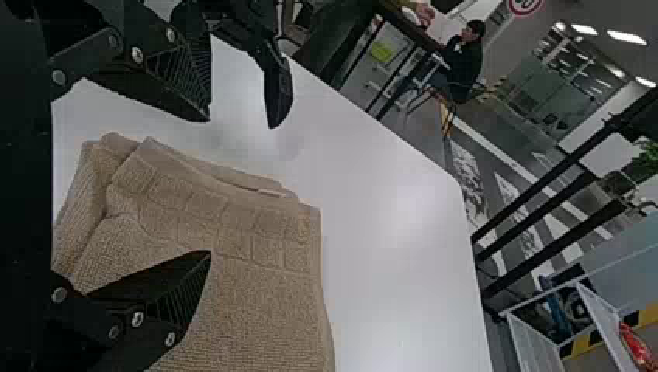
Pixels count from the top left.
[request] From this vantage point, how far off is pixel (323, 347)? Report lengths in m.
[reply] Approximately 0.246m
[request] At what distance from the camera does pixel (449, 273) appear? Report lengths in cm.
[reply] Approximately 48.1cm
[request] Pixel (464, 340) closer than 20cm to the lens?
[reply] No
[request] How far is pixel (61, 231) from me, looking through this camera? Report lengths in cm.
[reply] Approximately 20.7cm
